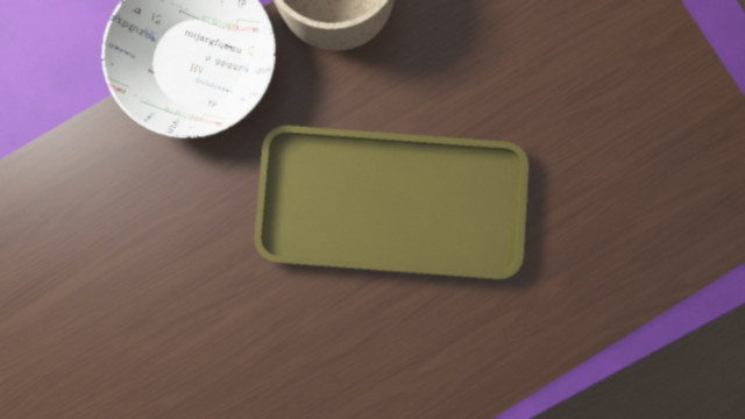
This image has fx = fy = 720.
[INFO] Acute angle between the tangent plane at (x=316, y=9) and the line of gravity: 90 deg
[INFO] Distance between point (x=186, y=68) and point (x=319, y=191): 0.16 metres
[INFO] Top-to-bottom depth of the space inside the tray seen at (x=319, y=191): 0.01 metres
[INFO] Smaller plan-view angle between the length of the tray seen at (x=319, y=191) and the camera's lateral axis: 4 deg
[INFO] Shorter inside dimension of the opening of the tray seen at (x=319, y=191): 0.11 metres
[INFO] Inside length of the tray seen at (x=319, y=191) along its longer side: 0.22 metres
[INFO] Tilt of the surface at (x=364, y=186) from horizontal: 0 deg
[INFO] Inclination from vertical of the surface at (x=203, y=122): 44 deg
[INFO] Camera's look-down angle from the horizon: 85 deg
